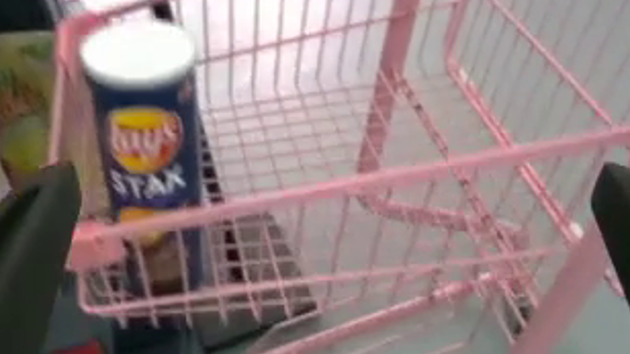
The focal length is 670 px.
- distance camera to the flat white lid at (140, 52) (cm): 39.2
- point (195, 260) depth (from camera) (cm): 49.5
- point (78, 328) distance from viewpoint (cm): 62.2
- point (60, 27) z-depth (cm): 60.5
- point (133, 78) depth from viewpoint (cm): 37.7
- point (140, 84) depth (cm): 37.8
